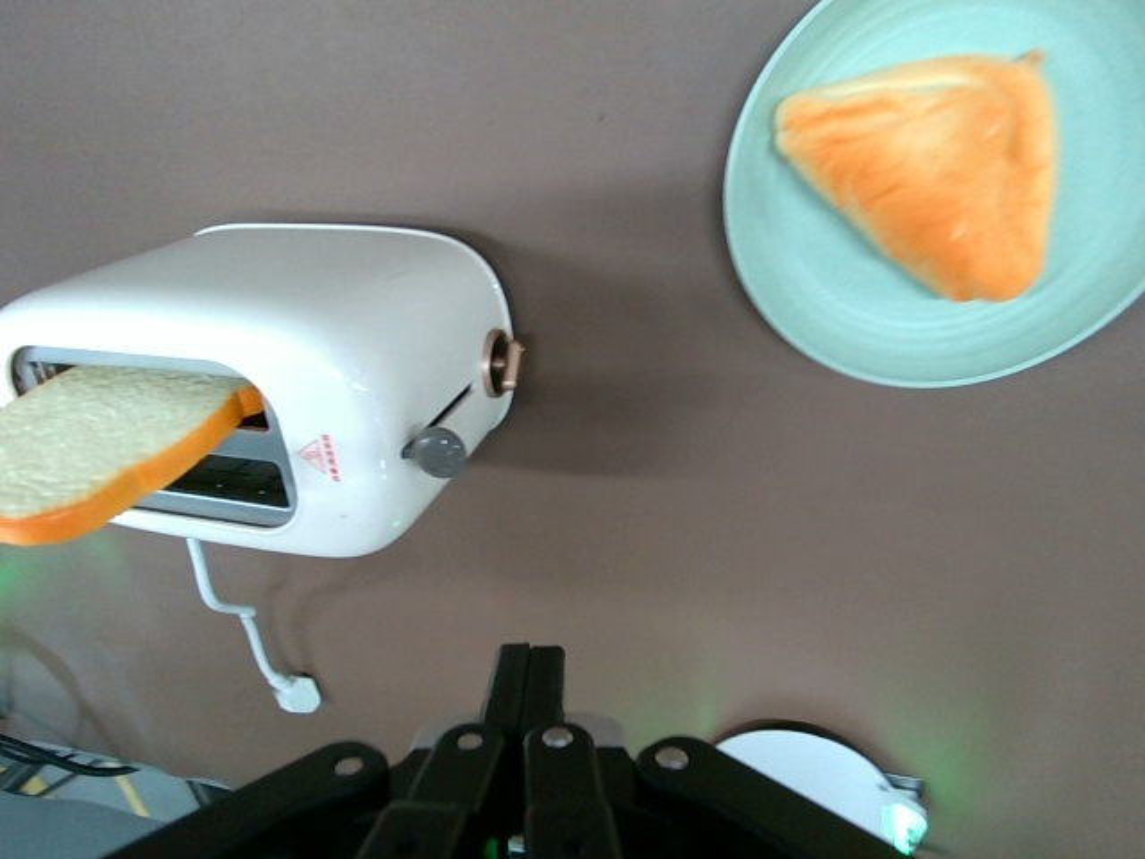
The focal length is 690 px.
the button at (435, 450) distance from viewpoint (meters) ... 0.301
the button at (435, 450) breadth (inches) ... 1.0
